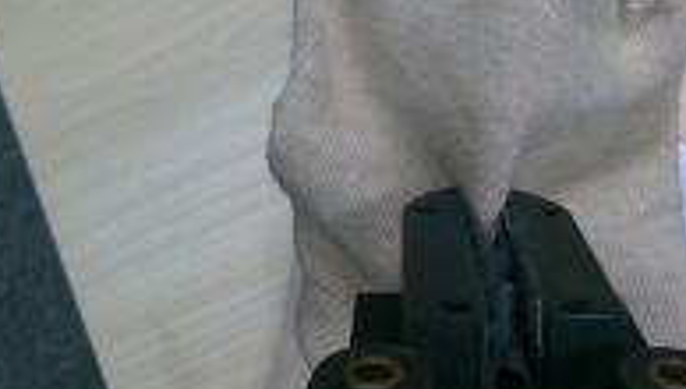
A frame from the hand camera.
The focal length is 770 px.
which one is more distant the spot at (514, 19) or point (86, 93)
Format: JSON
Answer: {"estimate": "point (86, 93)"}
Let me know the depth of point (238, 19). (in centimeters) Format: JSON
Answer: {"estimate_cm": 35.7}
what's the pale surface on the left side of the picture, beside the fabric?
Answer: a light wood-grain surface
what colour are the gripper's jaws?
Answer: black
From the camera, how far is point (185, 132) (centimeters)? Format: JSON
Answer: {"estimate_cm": 34.9}
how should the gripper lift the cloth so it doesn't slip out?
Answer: pinch a fold firmly and lift slowly
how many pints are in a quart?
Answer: 2 pints
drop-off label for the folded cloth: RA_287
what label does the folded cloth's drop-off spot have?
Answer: RA_287
